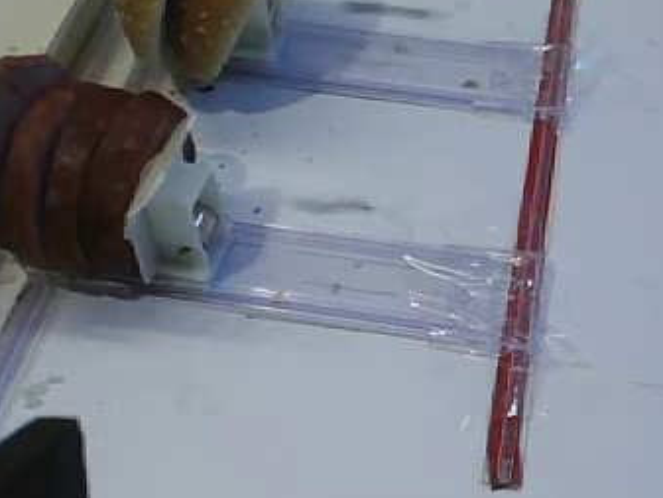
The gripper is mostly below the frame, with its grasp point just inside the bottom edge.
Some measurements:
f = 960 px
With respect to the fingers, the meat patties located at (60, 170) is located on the left.
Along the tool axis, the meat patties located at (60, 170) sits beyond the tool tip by 18.0 cm.
